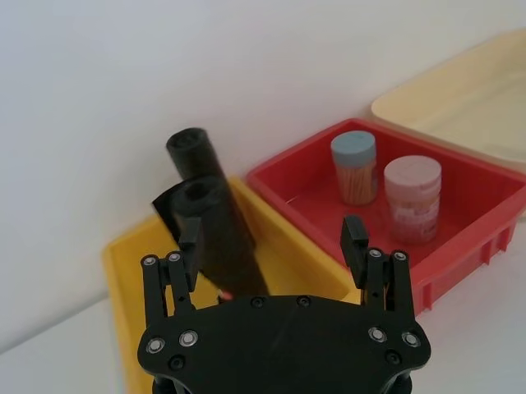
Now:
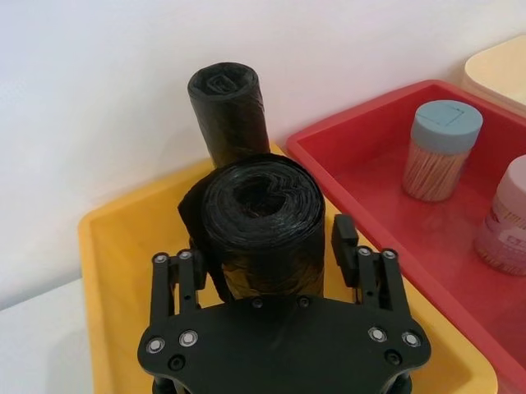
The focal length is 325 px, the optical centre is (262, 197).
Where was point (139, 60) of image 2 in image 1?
[136, 134]
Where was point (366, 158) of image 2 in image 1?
[314, 182]
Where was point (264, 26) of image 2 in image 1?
[215, 102]
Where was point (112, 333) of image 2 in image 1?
[129, 312]
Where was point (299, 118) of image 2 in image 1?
[254, 158]
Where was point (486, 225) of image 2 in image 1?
[387, 211]
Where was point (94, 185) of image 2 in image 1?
[112, 223]
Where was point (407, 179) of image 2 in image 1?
[340, 191]
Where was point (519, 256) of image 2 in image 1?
[410, 229]
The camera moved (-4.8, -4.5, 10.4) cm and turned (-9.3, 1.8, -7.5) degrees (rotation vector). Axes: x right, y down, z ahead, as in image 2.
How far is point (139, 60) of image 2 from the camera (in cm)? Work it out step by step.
Match in image 1: (136, 134)
Lens distortion: small
Without the rotation = (136, 134) rotated by (9.3, -1.8, 7.5) degrees = (131, 58)
Disparity in x = 131 - 139 = -8 px, too small to triangulate
Estimated depth ≈ 22.8 cm
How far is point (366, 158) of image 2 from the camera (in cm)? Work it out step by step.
Match in image 1: (314, 182)
Lens distortion: small
Without the rotation = (314, 182) rotated by (9.3, -1.8, 7.5) degrees = (310, 135)
Disparity in x = 310 - 366 = -56 px
Pixels from centre = 310 - 262 = 48 px
Depth = (focal length · move right - pixels from centre · move ahead) / disparity = (325 · (-4.8) - 48 · 10.4) / (-56) = (-1560 - 499.2) / (-56) = -2059.2 / (-56) = 36.8 cm
